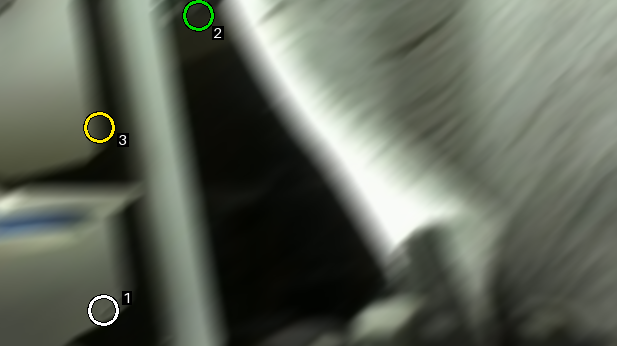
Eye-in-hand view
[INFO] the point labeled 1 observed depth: 1.89 m
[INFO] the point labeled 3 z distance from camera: 1.98 m
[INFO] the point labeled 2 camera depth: 1.86 m
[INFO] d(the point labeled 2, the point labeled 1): 0.71 m
